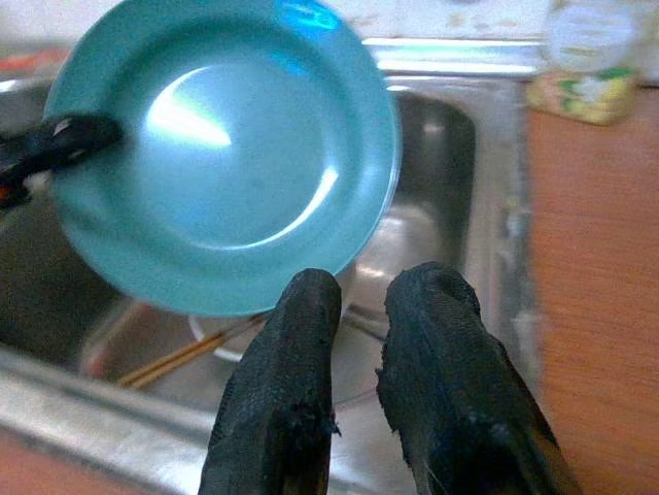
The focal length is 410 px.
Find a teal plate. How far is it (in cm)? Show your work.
Location: (252, 172)
Edge pixels: (94, 157), (397, 157)
Span in the image = 397 - 94 = 303 px
Real span ~ 20.5 cm
Depth = focal length * real span / span in the image = 410 * 20.5 / 303 = 27.7 cm
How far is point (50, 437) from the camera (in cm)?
17.1
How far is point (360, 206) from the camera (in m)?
0.274
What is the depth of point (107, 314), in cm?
41.4
